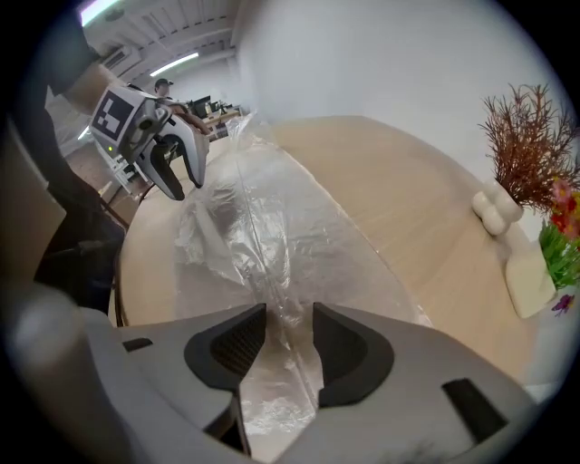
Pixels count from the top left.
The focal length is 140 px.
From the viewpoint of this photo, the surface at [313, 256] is 13.4 cm away.
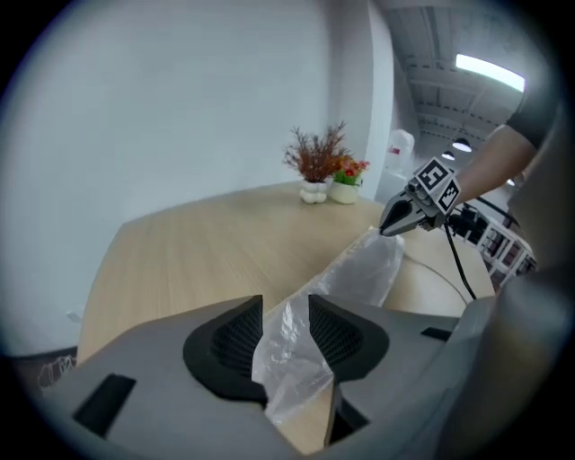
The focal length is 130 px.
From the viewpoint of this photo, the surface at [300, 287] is 20.9 cm away.
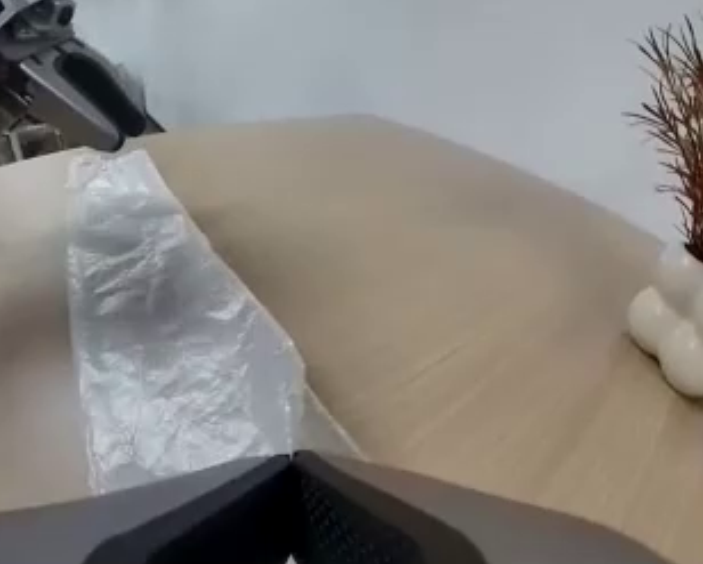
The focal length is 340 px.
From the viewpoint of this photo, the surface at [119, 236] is 25.9 cm away.
